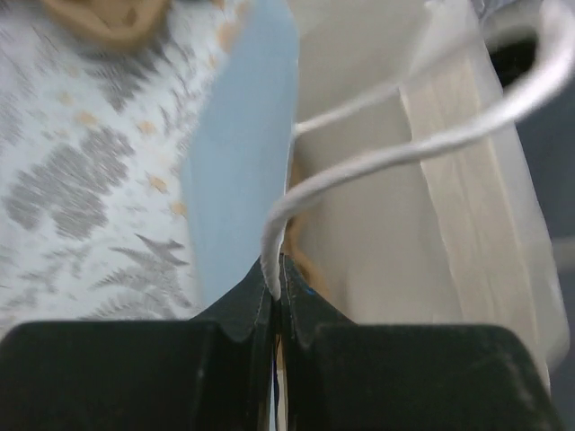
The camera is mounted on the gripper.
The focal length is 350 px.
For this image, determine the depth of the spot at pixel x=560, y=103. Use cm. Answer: 59.5 cm
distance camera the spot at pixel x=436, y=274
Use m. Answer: 0.162 m
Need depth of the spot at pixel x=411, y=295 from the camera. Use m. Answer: 0.172 m
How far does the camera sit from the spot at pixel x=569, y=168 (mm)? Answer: 586 mm
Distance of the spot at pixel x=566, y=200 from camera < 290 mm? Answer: No
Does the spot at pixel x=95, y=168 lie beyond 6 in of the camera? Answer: Yes
